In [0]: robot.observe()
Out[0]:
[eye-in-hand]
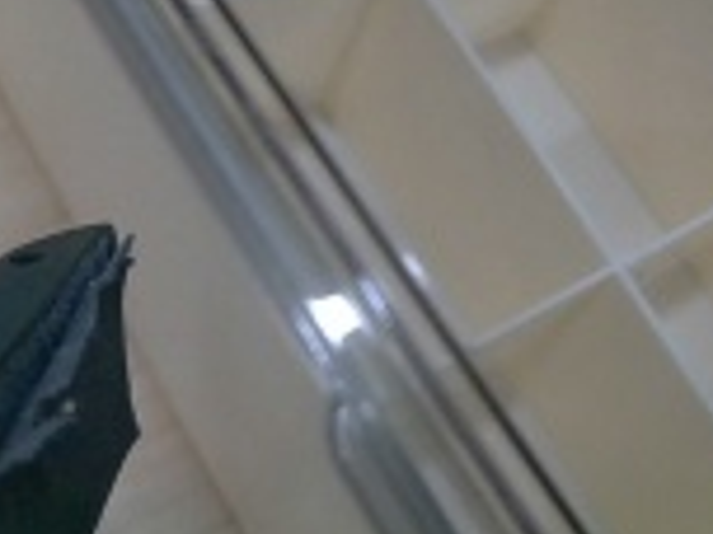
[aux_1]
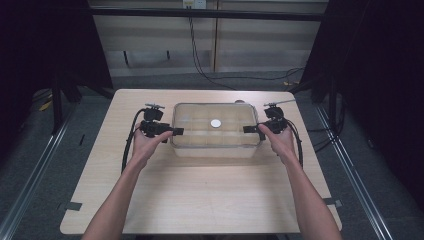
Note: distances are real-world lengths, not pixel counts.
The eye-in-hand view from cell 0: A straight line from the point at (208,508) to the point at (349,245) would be eight centimetres long.
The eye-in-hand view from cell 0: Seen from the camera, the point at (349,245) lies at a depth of ten centimetres.
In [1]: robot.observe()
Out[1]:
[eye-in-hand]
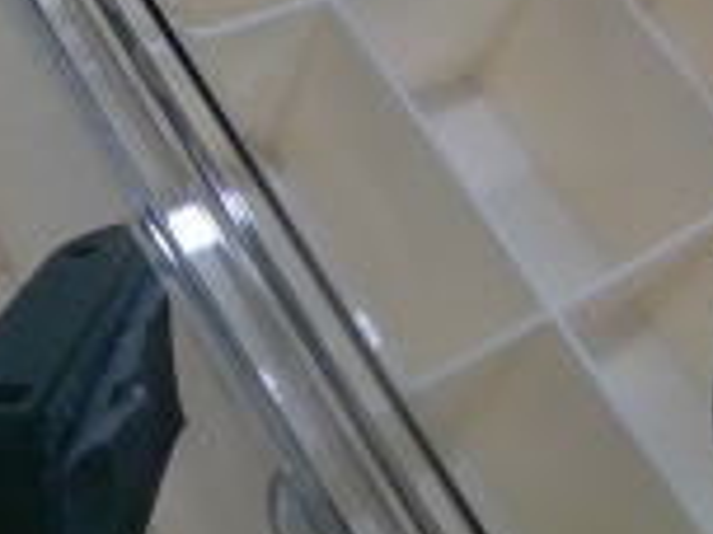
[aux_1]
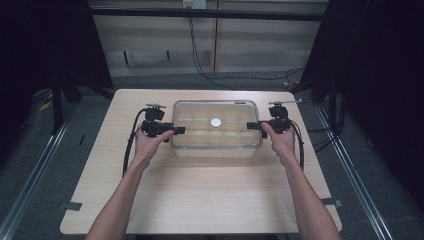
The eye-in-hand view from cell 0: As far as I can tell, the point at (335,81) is nineteen centimetres from the camera.
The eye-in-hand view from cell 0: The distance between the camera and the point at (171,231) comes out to thirteen centimetres.
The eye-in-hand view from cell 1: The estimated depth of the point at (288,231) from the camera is nine centimetres.
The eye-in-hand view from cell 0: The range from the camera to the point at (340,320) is ten centimetres.
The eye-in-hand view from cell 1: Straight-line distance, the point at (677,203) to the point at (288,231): thirteen centimetres.
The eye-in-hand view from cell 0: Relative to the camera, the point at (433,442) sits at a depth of nine centimetres.
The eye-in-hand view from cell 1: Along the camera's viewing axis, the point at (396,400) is nine centimetres out.
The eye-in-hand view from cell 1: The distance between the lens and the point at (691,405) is twenty-one centimetres.
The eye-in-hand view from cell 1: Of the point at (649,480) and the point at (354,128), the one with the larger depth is the point at (354,128).
